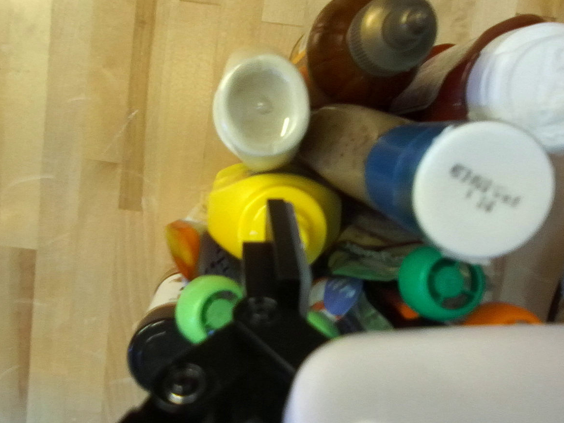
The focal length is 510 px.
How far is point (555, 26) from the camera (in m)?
0.21
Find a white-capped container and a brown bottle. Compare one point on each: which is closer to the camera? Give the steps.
White-capped container: at (260, 98), depth ≈ 22.0 cm
Brown bottle: at (431, 100), depth ≈ 24.8 cm
Compare the depths: 22.0 < 24.8
Closer: white-capped container
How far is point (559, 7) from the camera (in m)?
0.34
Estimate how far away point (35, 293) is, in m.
0.37
